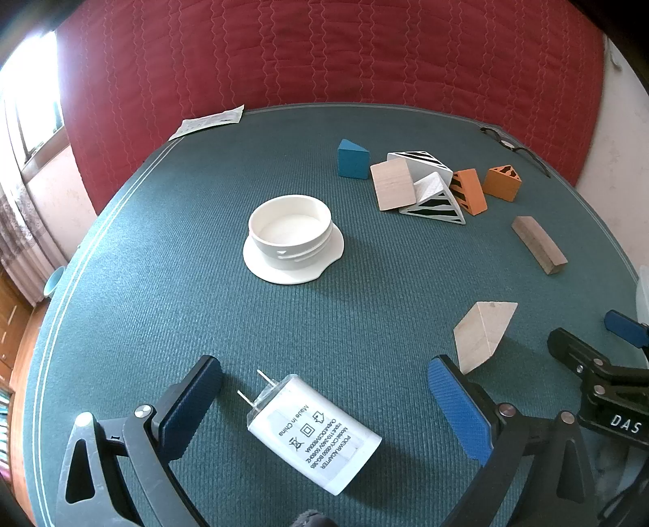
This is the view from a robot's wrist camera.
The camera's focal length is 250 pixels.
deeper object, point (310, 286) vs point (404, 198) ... point (404, 198)
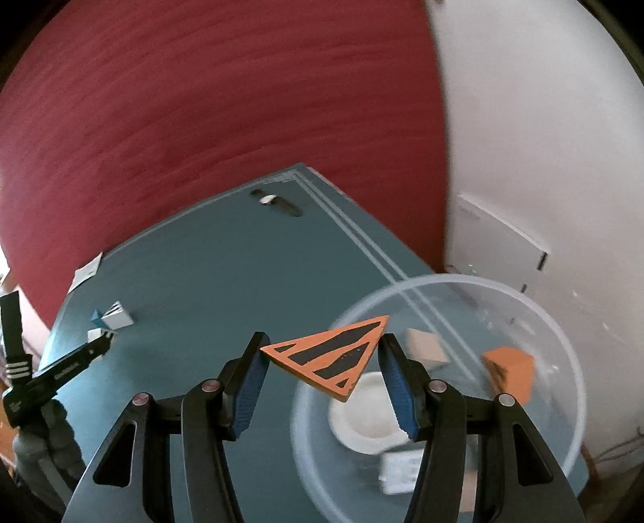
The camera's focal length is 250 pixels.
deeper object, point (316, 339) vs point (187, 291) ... point (187, 291)
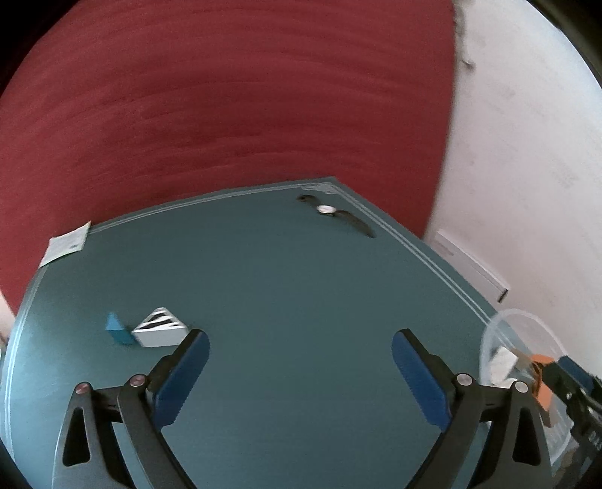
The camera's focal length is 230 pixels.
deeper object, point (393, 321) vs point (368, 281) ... point (368, 281)
